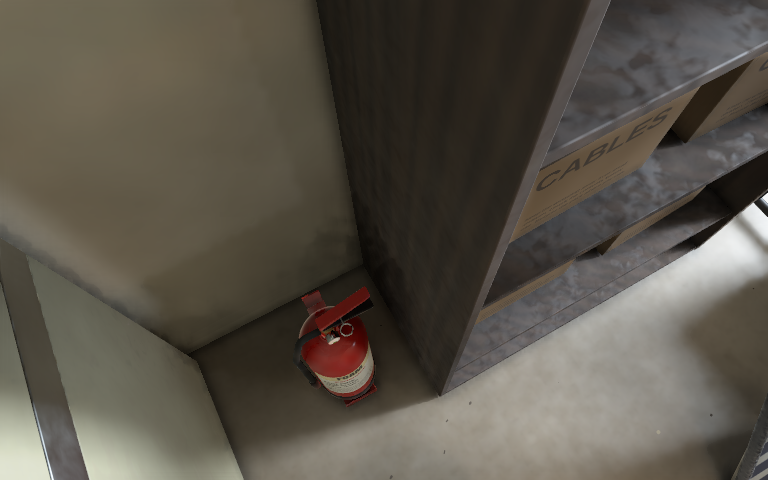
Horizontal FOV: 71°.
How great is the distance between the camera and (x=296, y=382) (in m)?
1.451

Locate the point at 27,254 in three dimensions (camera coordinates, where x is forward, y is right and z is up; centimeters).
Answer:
(86.2, -56.8, -2.3)

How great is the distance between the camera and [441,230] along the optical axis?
69.6 cm

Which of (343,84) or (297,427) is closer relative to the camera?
(343,84)

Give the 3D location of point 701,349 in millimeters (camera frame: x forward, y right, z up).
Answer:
(1451, 851, -293)

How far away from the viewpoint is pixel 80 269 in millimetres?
960

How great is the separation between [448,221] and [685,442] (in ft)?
3.645

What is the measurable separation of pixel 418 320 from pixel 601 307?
632mm

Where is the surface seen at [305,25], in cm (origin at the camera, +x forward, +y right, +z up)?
(76.4, -11.1, 30.3)

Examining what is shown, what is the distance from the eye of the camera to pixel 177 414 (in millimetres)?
1113

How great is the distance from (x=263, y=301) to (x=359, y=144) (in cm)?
70.8

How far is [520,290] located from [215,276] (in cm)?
68.5

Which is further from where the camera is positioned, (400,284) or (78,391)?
(400,284)

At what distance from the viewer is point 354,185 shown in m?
1.113

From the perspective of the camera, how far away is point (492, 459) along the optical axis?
1.354m

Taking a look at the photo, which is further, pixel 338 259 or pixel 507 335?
pixel 338 259

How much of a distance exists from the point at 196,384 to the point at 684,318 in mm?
1312

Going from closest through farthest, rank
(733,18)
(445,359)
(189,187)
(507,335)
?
(733,18) → (189,187) → (445,359) → (507,335)

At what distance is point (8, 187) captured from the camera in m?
0.738

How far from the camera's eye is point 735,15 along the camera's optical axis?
1.645 ft

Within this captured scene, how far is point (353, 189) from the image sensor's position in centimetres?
114.6

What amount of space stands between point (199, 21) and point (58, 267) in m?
0.520

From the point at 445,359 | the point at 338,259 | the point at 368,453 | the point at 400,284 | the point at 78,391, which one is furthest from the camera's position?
the point at 338,259
